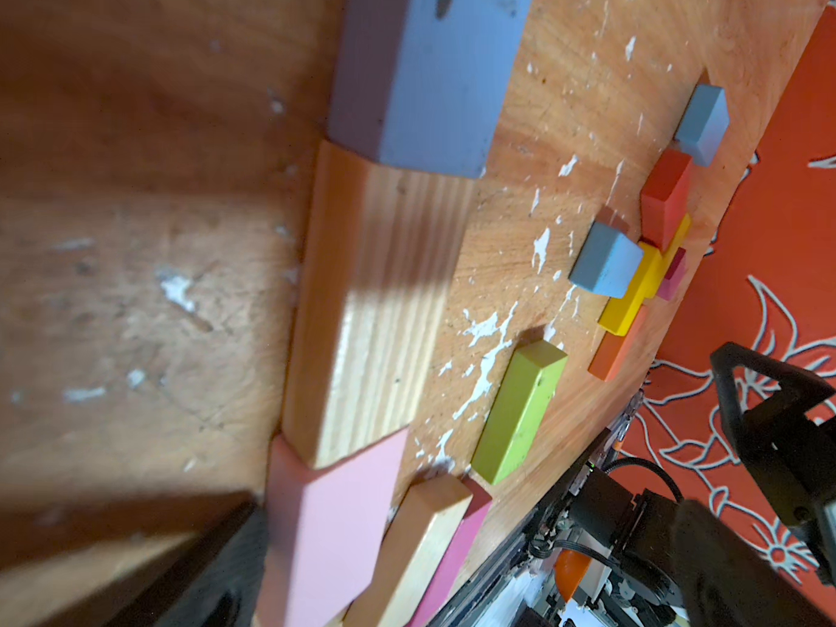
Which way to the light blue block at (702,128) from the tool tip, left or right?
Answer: right
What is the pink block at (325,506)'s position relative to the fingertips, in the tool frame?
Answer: left by 33 millimeters, up by 4 millimeters, forward by 1 millimeter
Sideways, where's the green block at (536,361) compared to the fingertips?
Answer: right by 30 millimeters
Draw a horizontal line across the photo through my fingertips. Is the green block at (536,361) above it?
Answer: yes
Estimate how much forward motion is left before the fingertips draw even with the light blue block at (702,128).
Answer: 172 millimeters
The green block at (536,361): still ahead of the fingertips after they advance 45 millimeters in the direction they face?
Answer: yes
